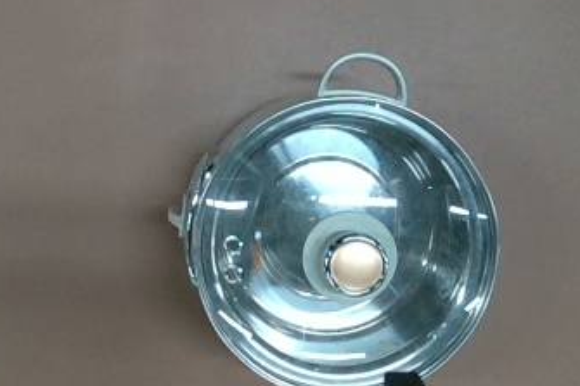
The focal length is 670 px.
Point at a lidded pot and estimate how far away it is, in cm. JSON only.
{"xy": [345, 243], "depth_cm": 48.5}
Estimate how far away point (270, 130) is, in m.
0.55
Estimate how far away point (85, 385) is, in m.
0.67
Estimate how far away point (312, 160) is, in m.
0.64
